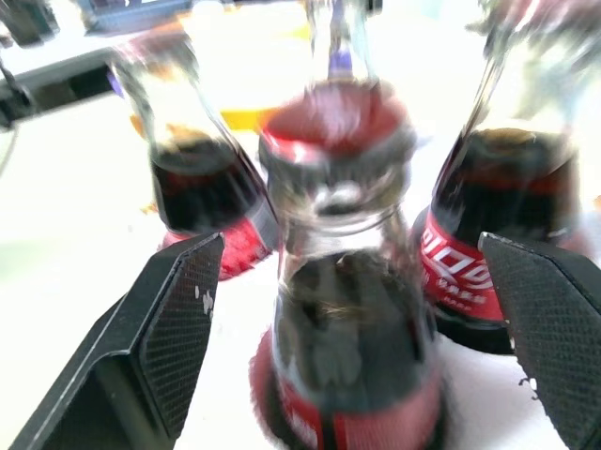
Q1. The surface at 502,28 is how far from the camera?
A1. 9.6 centimeters

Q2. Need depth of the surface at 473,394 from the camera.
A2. 12.7 centimeters

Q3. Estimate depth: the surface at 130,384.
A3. 5.9 centimeters

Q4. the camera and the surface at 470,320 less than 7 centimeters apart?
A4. No

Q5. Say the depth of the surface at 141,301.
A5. 6.5 centimeters

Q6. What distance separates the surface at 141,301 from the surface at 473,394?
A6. 11.7 centimeters

